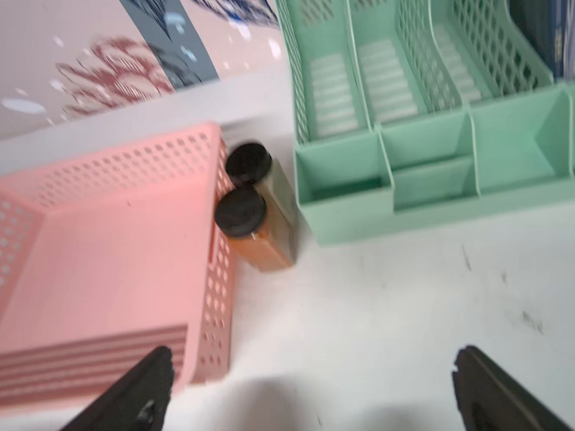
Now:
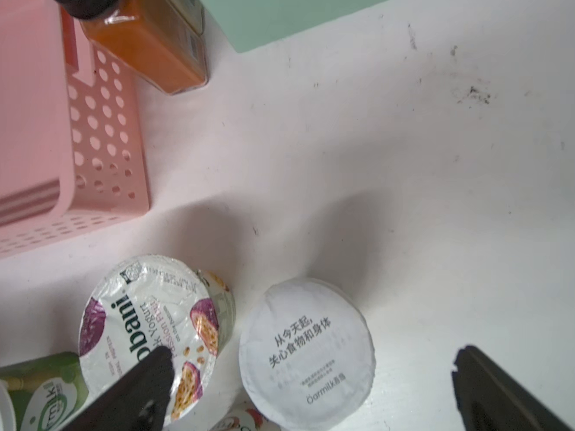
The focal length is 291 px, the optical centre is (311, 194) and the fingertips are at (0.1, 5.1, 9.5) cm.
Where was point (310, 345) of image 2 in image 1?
out of view
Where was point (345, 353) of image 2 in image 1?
out of view
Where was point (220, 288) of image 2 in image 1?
out of view
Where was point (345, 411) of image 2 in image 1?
out of view
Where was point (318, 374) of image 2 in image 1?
out of view
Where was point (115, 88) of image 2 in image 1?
[225, 266]
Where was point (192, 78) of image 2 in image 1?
[283, 264]
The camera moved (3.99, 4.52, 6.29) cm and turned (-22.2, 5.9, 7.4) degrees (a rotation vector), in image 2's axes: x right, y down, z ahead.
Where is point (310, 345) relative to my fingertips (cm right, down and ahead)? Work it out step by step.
In image 1: out of view, so can't triangulate
Estimated depth ≈ 14.4 cm
Right of the camera ≈ -0.1 cm
Down from the camera ≈ 7.0 cm
From the fingertips = (right, down, depth) − fingertips = (-0.1, 7.0, 14.4) − (0.1, 5.1, 9.5) = (-0.2, 1.9, 4.9) cm
If I closed now, would that point be between the fingertips? no
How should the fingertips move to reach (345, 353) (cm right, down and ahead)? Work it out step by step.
In image 1: out of view, so can't triangulate
Estimated depth ≈ 14.2 cm
Right of the camera ≈ 1.7 cm
Down from the camera ≈ 7.3 cm
From the fingertips = (right, down, depth) − fingertips = (1.7, 7.3, 14.2) − (0.1, 5.1, 9.5) = (1.6, 2.2, 4.7) cm
If I closed now, would that point be between the fingertips? no
